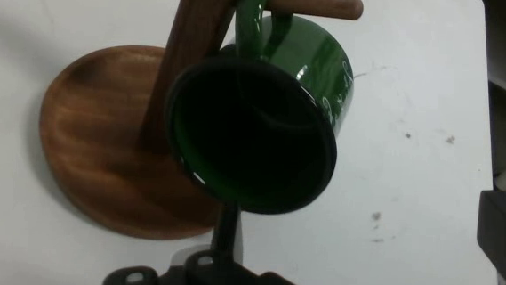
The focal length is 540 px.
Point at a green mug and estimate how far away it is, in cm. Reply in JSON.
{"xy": [256, 111], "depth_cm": 32.7}
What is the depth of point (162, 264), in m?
0.325
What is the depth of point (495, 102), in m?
1.674
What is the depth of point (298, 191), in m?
0.276
